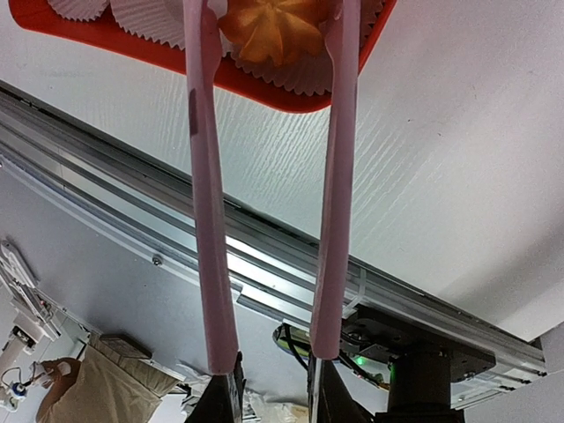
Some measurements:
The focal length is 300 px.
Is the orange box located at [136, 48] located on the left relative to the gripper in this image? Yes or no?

yes

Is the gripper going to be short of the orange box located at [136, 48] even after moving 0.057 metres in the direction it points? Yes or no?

yes

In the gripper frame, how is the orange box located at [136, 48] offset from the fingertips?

left: 0.060 metres, then up: 0.103 metres, then forward: 0.071 metres

